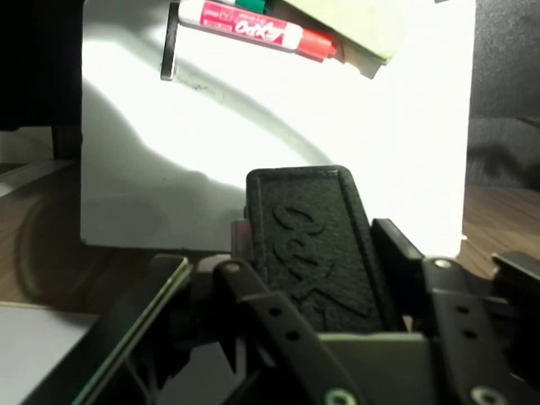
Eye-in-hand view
How far is the red Expo dry-erase marker seen at (251,27) from where the picture was taken (inches)?
=> 12.0
How far is the spot at pixel (372,80) from where the picture was taken (inches)?
=> 12.4
What's the range from the camera to the spot at pixel (141,75) (inches)?
=> 12.8
Could you estimate how far the small white tabletop seen at (418,157) is from the camera (inches)?
=> 12.7
What distance is there between the spot at pixel (341,158) and the table seen at (135,202) (inches)?
=> 6.8
Report the depth value at the short black bar seen at (170,44). Give it in inches.
=> 12.6
What's the range from the camera to the table seen at (135,202) (inches)?
=> 13.5
which is nearer, the spot at pixel (265,151) or the spot at pixel (472,228)
=> spot at pixel (265,151)
